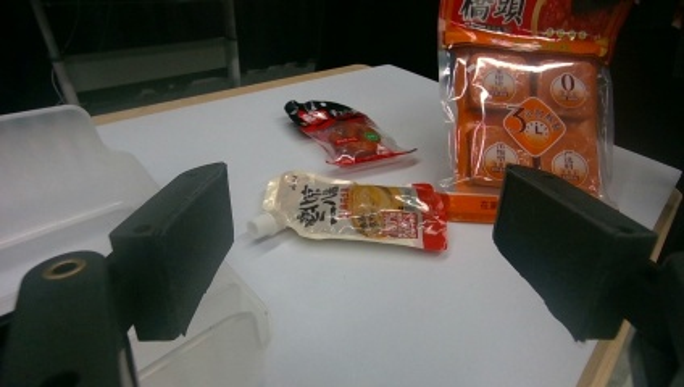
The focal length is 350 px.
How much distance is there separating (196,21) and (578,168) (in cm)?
200.9

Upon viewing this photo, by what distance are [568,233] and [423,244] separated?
0.216 meters

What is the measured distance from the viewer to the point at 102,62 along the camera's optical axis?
1511mm

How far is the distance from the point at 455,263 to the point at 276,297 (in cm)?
14.8

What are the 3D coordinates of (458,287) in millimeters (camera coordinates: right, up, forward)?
(90, -73, 269)

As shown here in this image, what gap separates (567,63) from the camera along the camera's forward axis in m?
0.345

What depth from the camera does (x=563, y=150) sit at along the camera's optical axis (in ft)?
1.112

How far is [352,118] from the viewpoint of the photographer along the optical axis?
1.524 ft

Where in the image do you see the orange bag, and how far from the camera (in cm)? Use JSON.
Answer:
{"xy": [525, 113], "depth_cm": 34.7}

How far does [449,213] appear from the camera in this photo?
331 mm

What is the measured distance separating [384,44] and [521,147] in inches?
49.81

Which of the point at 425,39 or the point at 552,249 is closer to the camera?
the point at 552,249

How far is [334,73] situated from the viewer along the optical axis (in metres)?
0.710

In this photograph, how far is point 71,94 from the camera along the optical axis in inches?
55.94

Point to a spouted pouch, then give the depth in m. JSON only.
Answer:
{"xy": [355, 212], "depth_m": 0.305}

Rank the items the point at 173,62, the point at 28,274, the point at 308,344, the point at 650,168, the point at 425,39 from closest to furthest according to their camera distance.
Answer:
the point at 28,274 < the point at 308,344 < the point at 650,168 < the point at 425,39 < the point at 173,62

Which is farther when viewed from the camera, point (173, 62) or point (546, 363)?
point (173, 62)

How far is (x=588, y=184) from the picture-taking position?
13.16 inches

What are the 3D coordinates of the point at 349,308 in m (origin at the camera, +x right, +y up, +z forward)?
(0.005, -0.080, 0.245)
